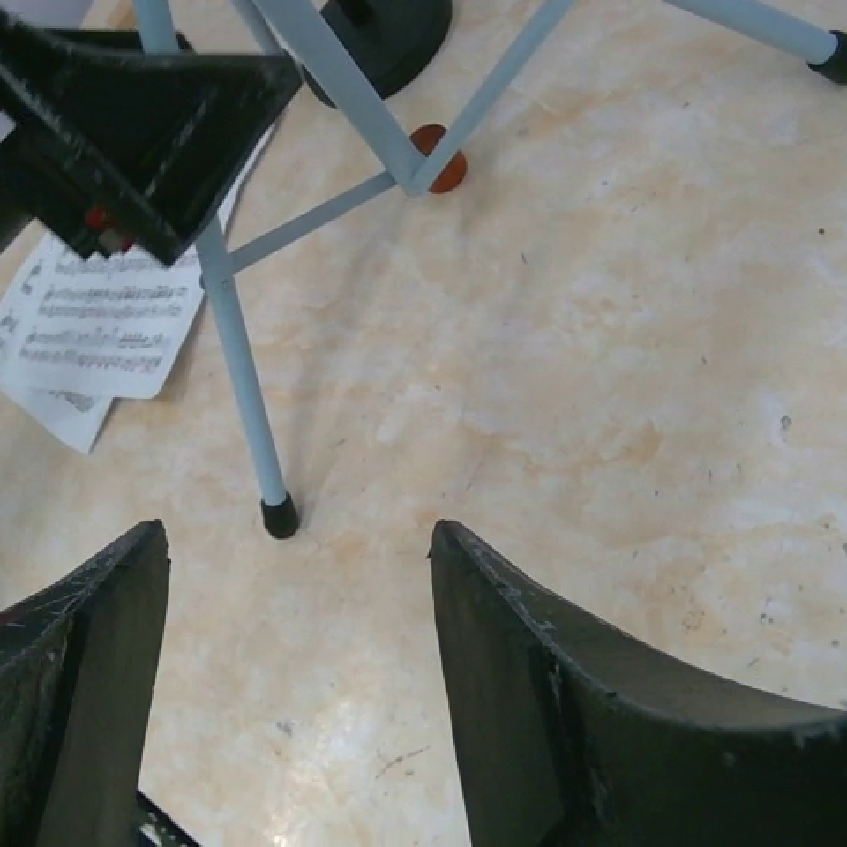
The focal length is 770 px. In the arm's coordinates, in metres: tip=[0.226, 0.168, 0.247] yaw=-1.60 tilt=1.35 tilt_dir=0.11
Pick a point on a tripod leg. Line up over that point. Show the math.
Tripod leg: at (840, 53)
Spot straight below the gripper: (592, 674)
Offset right in the picture ≈ 0.157 m
Offset up in the picture ≈ 0.251 m
Picture right, in the arm's axes = (cos(yaw), sin(yaw)) = (cos(-1.60), sin(-1.60)) = (-0.029, -1.000)
Picture up, in the arm's axes = (-sin(yaw), cos(yaw)) = (1.000, -0.029)
Move = offset right * picture right + offset up * picture up = 0.157 * (-0.029, -1.000) + 0.251 * (1.000, -0.029) = (0.246, -0.164) m
Goal = tip + move = (0.226, 0.168) + (0.246, -0.164) = (0.472, 0.004) m
Length of the move = sqrt(0.246^2 + (-0.164)^2) = 0.296 m
Lined up before the move (within 0.02 m)? 0.296 >= 0.02, so no
